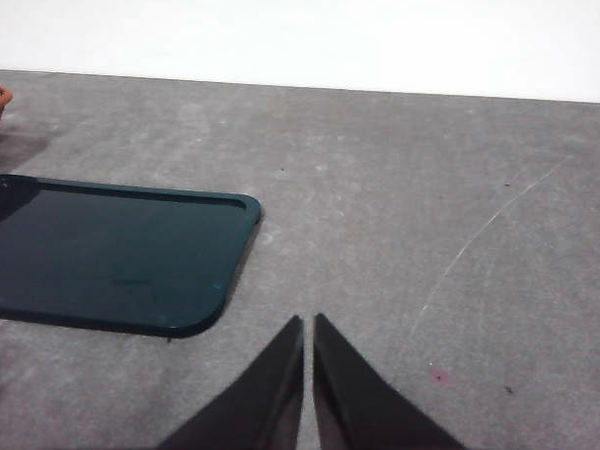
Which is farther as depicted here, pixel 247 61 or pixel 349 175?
pixel 247 61

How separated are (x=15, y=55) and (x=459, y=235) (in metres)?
0.764

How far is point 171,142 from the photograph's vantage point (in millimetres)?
515

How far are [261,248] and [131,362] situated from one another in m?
0.128

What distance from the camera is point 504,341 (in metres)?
0.273

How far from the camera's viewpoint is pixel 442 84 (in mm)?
672

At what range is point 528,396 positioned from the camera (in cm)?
24.1

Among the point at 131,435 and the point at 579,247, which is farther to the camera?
the point at 579,247

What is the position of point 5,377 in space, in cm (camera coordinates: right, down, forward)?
(-16.1, 8.4, 24.6)

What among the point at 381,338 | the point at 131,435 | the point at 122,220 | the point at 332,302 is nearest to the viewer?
the point at 131,435

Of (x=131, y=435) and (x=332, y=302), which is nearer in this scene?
(x=131, y=435)

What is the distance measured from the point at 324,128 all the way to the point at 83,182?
284 millimetres

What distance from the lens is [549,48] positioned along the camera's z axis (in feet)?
2.056

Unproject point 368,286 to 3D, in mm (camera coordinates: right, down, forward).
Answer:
(48, 44, 314)

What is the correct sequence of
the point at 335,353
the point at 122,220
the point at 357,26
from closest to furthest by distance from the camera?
the point at 335,353, the point at 122,220, the point at 357,26

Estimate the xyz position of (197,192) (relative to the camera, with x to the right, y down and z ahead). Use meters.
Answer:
(-0.093, -0.029, 0.404)

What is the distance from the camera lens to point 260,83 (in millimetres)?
708

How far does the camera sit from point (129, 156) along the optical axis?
0.483 meters

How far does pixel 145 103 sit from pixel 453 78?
1.478 ft

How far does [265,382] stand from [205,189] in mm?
354

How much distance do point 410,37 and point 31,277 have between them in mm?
570

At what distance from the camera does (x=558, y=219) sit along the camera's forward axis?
0.391 metres

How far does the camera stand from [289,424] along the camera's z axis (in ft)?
0.308
